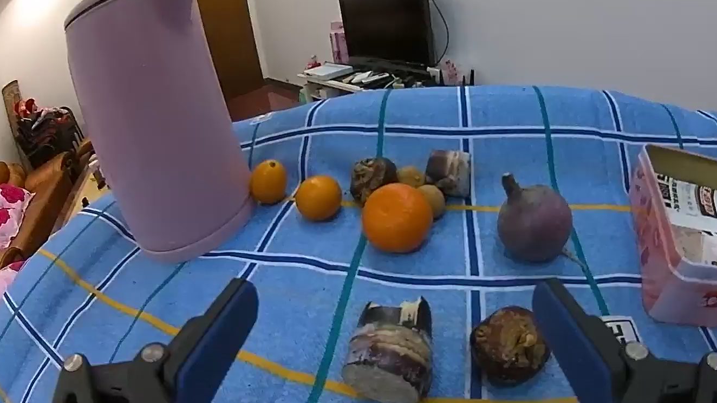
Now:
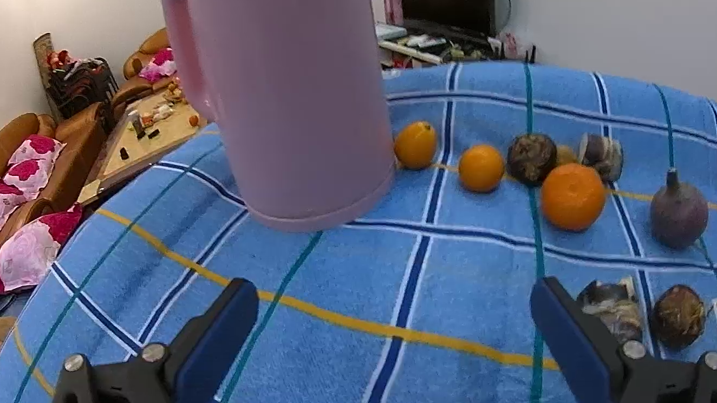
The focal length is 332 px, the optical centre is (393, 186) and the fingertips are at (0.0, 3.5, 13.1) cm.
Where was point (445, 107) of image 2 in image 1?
[302, 142]
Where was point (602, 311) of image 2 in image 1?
[360, 335]
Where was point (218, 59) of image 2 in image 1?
[96, 127]
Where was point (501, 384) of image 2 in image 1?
[281, 398]
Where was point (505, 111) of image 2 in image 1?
[357, 139]
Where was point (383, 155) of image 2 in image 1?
[236, 193]
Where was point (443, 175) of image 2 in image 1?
[290, 207]
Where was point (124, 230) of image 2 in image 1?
[51, 263]
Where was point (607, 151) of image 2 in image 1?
[450, 166]
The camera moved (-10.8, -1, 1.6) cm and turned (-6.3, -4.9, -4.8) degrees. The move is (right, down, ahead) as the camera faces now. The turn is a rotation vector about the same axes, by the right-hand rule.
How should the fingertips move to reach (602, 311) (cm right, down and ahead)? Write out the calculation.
Same point in image 1: (360, 335)
Lens distortion: too large to triangulate
Depth by eye ≈ 13.0 cm
Right of the camera ≈ 10.2 cm
Down from the camera ≈ 6.1 cm
Offset = (right, down, depth) - fingertips = (10.2, 6.1, 13.0) - (0.0, 3.5, 13.1) = (10.2, 2.6, -0.1) cm
Between the fingers? no
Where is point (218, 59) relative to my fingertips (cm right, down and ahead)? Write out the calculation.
Same point in image 1: (96, 127)
Lens distortion: too large to triangulate
Depth by eye ≈ 17.3 cm
Right of the camera ≈ -10.8 cm
Down from the camera ≈ -7.8 cm
Offset = (right, down, depth) - fingertips = (-10.8, -7.8, 17.3) - (0.0, 3.5, 13.1) = (-10.8, -11.3, 4.2) cm
Between the fingers? no
